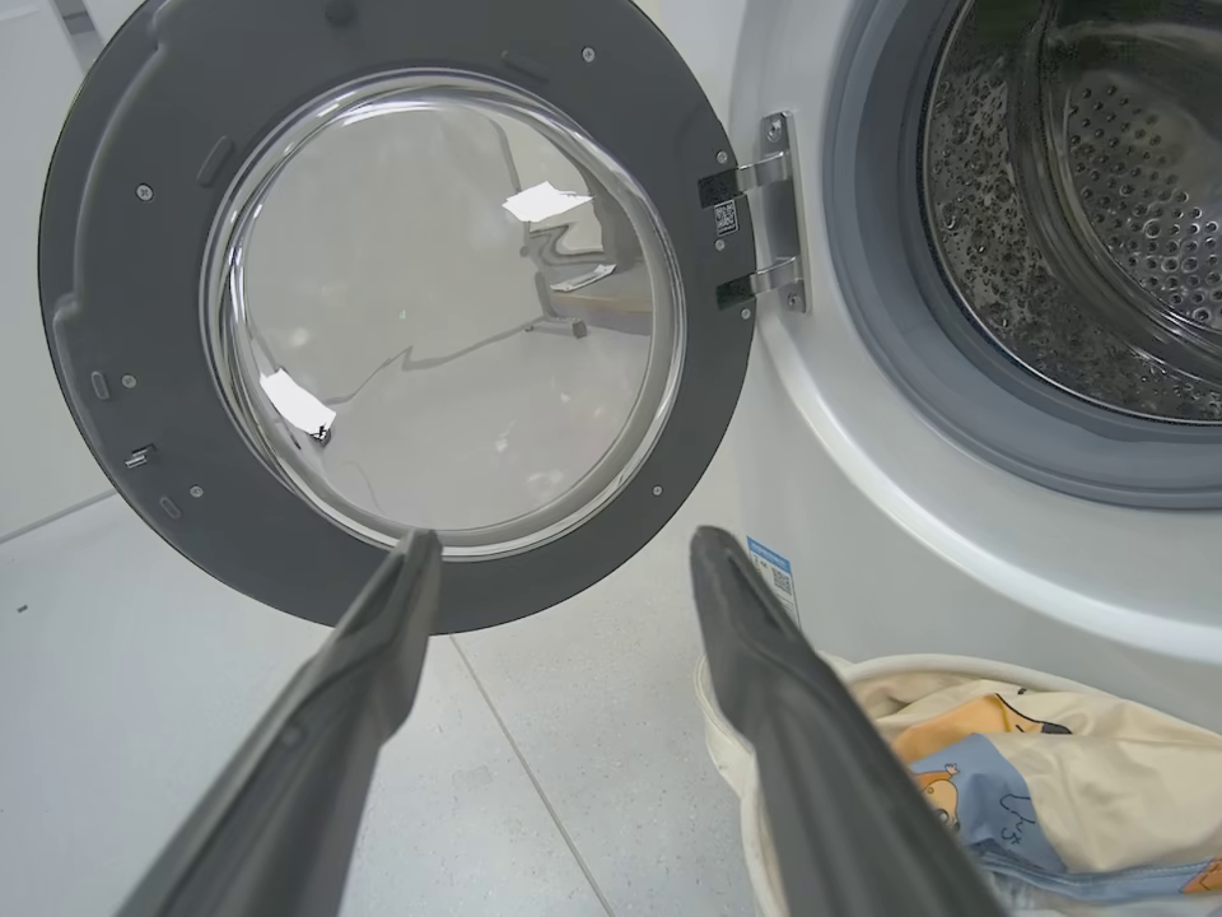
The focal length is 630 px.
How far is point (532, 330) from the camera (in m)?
0.426
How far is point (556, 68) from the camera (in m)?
0.367
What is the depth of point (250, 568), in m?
0.414
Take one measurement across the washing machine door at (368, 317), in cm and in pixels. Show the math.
Real size ≈ 45.8 cm
Edges: (42, 317), (756, 317)
Apparent size = 756 - 42 = 714 px
